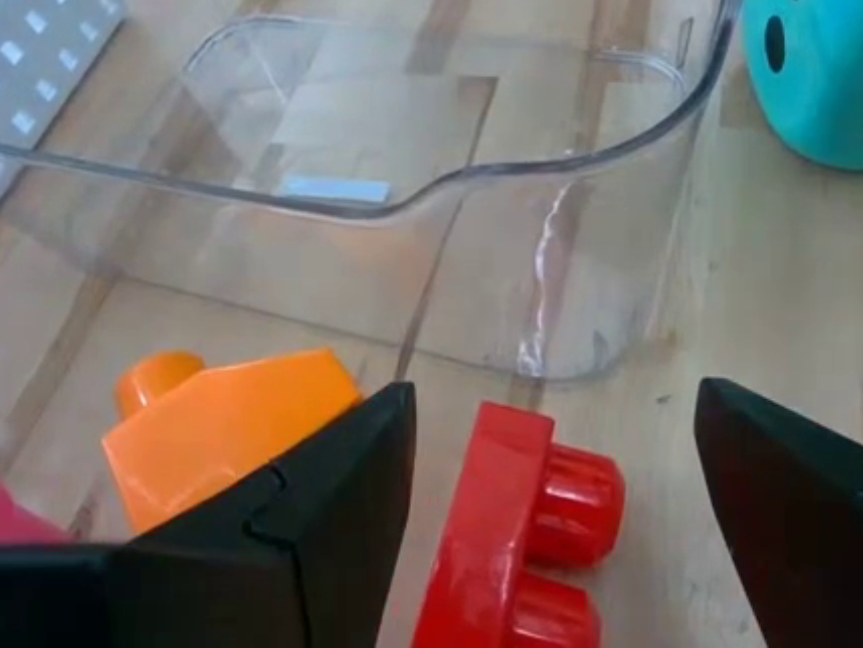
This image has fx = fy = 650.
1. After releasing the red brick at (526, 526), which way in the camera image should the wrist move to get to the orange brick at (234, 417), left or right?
left
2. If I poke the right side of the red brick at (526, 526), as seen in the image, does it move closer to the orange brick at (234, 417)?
yes
